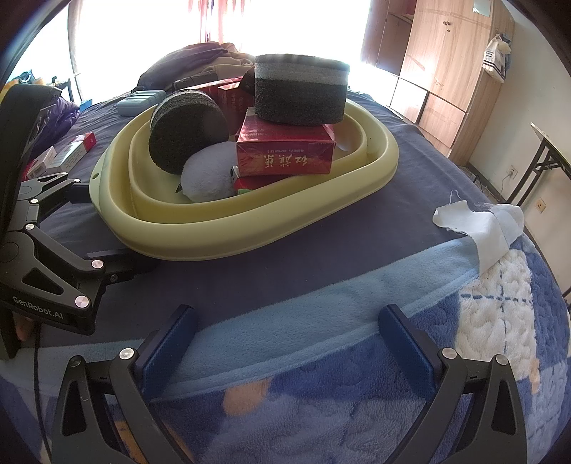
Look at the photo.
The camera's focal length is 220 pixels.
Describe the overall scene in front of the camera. A pale yellow basin holding a red box and several dark and grey rounded items sits on dark blue fabric, with lighter blue and patterned fabric nearer the camera. Black gripper parts show at the left and bottom edges. Behind are a bright window, wooden cabinets and a pale wall.
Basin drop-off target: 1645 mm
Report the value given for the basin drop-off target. 1645 mm
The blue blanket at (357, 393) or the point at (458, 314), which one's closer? the blue blanket at (357, 393)
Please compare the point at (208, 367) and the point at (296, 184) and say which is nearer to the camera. the point at (208, 367)
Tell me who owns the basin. The photo can't show who owns it.
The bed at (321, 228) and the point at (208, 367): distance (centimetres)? 10.7 cm
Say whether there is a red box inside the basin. Yes, there is.
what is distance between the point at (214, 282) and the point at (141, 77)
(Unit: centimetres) 57.6 cm
